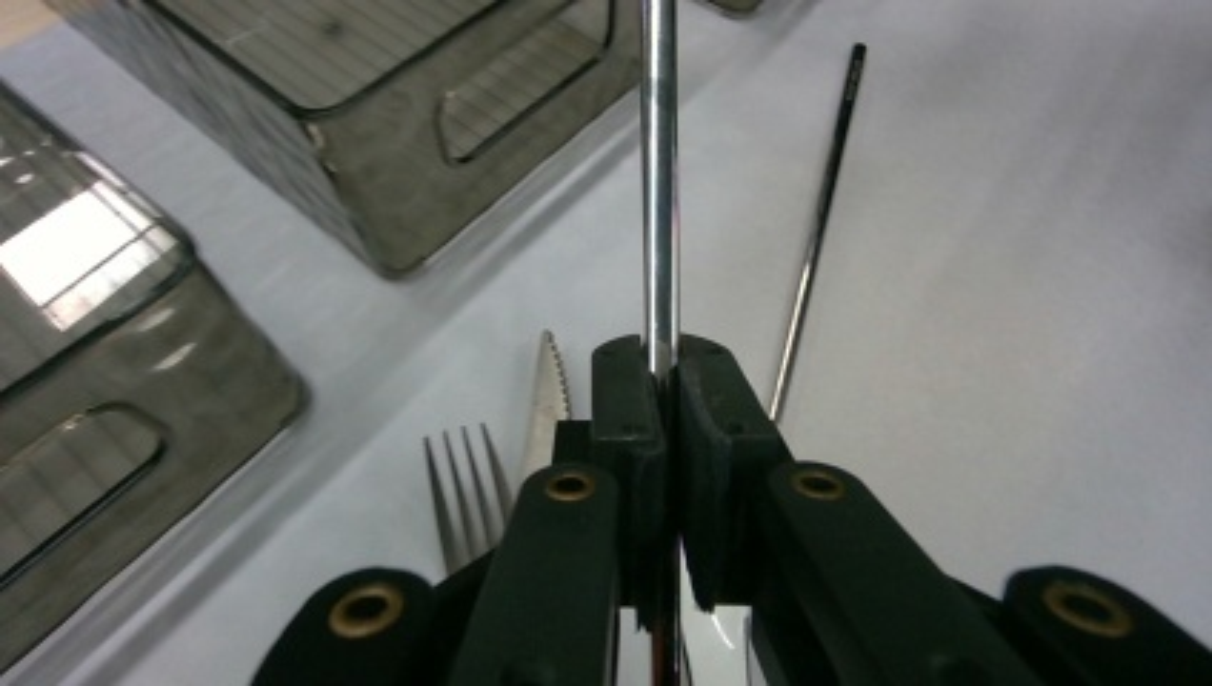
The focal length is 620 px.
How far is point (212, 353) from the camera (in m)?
0.152
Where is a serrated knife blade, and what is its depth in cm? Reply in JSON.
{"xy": [544, 404], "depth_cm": 18.8}
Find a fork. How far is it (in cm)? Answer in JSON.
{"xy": [473, 521], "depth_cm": 18.3}
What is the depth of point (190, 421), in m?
0.158
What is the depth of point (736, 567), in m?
0.077
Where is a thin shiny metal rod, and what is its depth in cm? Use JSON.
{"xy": [861, 50], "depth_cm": 28.4}
